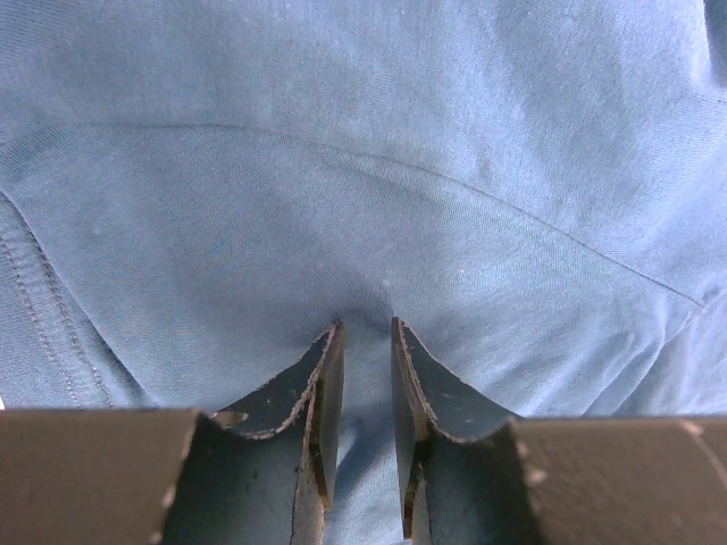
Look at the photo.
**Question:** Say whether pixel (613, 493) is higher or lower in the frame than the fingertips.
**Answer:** lower

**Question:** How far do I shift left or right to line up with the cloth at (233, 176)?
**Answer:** 0.034 m left

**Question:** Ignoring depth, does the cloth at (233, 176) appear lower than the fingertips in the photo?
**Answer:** no

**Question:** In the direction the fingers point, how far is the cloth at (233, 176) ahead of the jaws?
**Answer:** 0.013 m

